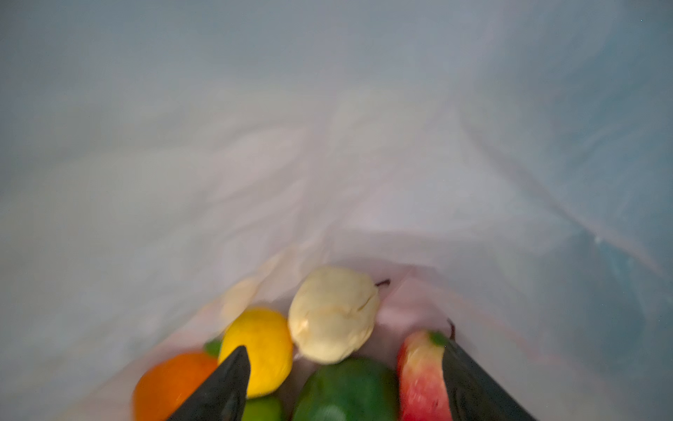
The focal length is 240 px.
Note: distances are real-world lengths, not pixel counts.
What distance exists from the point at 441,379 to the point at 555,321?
0.136 metres

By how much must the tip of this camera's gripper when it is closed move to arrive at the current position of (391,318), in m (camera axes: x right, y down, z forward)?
(0.050, 0.040, 0.139)

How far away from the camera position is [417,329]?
0.224m

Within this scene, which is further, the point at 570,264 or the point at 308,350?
the point at 570,264

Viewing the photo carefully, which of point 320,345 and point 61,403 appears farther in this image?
point 61,403

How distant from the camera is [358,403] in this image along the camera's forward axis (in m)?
0.160

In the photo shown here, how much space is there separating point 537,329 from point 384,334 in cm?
13.7

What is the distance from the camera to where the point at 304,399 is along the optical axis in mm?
173

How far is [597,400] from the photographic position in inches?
7.43

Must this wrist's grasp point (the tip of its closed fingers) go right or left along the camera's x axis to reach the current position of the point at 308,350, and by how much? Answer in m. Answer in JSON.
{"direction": "left", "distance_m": 0.024}

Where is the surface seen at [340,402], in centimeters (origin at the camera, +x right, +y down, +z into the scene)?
(-0.1, 11.6, 16.1)

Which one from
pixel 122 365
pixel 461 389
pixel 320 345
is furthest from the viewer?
pixel 122 365

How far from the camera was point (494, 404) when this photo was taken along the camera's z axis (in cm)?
6.4

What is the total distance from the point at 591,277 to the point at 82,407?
0.503 m

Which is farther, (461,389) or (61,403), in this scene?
(61,403)

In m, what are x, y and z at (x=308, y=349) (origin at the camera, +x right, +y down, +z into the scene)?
(-0.025, 0.091, 0.176)

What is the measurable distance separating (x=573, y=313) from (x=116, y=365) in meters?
0.453

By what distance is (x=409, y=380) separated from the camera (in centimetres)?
16.9

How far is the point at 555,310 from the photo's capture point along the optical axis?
0.715 ft

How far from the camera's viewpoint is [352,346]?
0.178m

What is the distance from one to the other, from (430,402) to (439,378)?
16 millimetres

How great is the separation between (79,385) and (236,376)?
0.987 feet

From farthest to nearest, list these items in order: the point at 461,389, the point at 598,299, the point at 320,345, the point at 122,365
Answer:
the point at 122,365 > the point at 598,299 > the point at 320,345 > the point at 461,389

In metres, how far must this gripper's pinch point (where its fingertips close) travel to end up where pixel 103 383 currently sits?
0.300

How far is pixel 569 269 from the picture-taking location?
0.231 meters

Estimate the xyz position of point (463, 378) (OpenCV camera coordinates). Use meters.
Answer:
(0.039, 0.047, 0.075)
